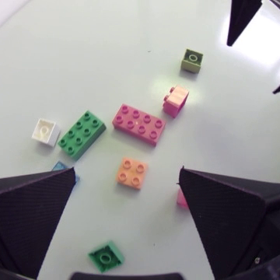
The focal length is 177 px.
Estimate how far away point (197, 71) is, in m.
0.255
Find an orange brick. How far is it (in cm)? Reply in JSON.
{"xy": [133, 173], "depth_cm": 20.1}
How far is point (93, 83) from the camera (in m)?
0.276
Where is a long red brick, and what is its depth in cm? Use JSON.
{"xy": [139, 124], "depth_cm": 22.3}
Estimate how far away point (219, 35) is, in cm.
29.6
